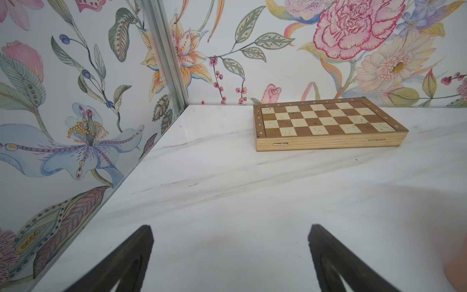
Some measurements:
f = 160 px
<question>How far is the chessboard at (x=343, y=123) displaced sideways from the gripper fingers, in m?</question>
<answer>Something like 0.197 m to the right.</answer>
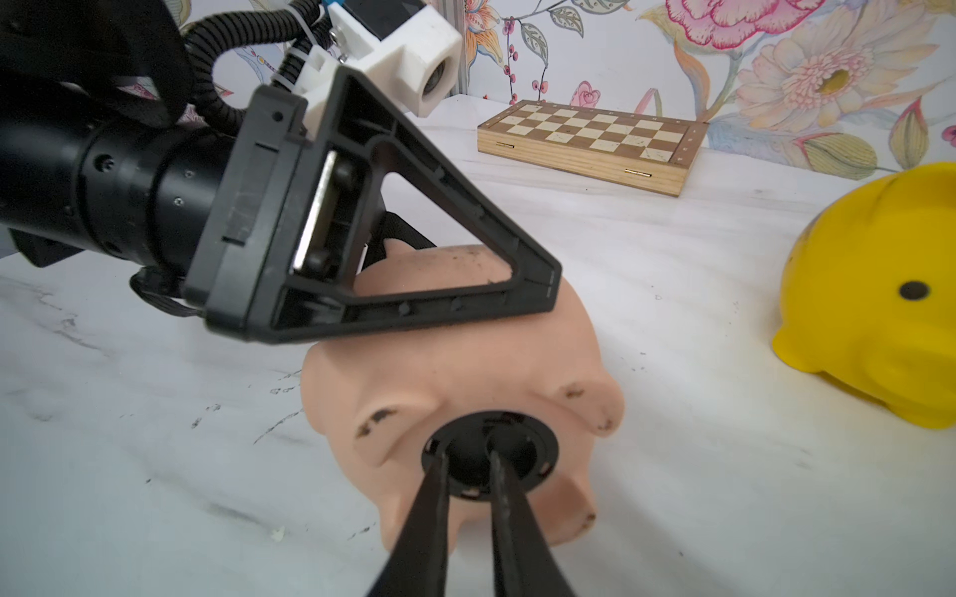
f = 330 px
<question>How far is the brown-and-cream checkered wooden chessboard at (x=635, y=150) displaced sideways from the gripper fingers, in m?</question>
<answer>Something like 0.173 m to the right.</answer>
